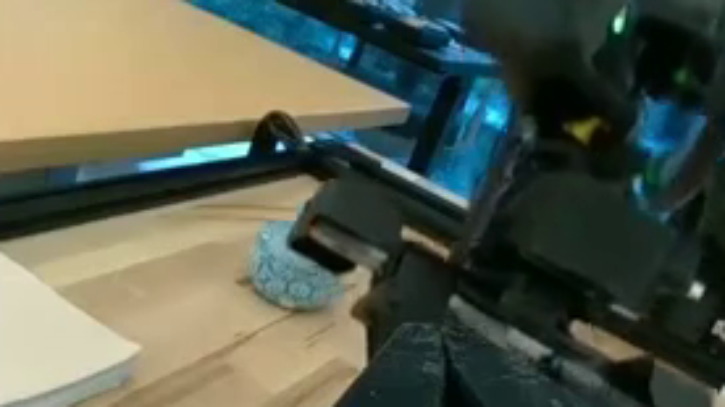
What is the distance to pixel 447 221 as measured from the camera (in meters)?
0.745

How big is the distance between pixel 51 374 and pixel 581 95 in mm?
252

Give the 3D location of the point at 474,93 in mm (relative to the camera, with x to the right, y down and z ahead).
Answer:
(323, -320, 2499)

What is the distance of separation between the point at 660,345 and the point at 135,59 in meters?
0.579

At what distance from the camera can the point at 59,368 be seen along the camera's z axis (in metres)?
0.371

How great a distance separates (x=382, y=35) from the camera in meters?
2.240

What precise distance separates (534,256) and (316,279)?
227 millimetres

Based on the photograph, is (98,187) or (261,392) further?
(98,187)

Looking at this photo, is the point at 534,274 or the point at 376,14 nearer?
the point at 534,274

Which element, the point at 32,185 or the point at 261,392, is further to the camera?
the point at 32,185

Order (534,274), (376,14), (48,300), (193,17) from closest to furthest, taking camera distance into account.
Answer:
(534,274) < (48,300) < (193,17) < (376,14)

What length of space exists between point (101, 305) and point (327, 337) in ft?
0.459

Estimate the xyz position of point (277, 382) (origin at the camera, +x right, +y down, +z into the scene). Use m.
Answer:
(-0.046, 0.097, 0.457)

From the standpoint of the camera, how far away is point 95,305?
456 millimetres

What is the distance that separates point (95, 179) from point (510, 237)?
1.101 ft

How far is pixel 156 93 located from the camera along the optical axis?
79.5 centimetres

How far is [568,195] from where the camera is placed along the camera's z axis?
34.4 cm

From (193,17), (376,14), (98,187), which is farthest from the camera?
(376,14)

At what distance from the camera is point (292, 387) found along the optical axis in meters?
0.457

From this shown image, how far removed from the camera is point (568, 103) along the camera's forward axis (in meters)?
0.334

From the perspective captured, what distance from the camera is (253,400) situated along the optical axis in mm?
433

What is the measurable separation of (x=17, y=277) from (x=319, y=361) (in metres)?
0.174

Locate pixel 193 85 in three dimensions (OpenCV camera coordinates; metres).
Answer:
(-0.173, -0.120, 0.865)
